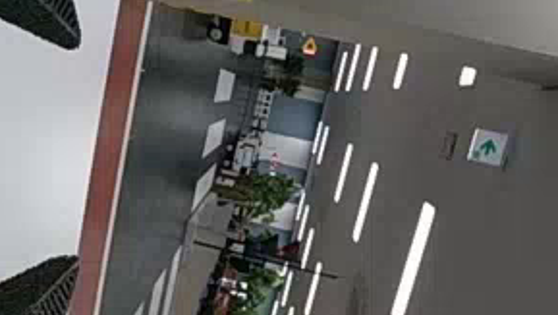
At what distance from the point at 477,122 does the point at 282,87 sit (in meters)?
7.509

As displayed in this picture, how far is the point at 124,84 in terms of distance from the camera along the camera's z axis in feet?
9.343

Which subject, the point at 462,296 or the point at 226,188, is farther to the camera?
the point at 226,188

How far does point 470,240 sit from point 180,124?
10.494ft

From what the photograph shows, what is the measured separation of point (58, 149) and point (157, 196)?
4.186m

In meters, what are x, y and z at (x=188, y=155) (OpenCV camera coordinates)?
(-1.250, -0.027, 5.646)

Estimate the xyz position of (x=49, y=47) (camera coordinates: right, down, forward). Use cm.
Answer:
(-24.4, -11.7, 42.2)

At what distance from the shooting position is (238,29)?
485.2 cm

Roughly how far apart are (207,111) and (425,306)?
399.1 cm

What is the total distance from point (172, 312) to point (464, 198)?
4.986 meters

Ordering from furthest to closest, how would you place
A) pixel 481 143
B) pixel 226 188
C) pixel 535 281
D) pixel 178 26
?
pixel 226 188
pixel 178 26
pixel 481 143
pixel 535 281

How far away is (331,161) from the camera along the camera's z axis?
33.348 feet

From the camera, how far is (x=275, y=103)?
10834mm

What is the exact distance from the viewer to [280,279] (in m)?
10.852

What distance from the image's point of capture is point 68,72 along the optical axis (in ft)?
1.536

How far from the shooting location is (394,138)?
6.043 metres

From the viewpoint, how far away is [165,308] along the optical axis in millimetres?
6115

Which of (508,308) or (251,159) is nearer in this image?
(508,308)

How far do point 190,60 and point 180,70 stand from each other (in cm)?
36.5

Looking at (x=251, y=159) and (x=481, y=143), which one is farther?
(x=251, y=159)

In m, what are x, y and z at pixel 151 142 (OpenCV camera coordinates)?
(-1.209, -0.146, 3.870)

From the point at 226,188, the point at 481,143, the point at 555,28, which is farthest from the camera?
the point at 226,188

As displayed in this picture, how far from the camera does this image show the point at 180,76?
4314 millimetres
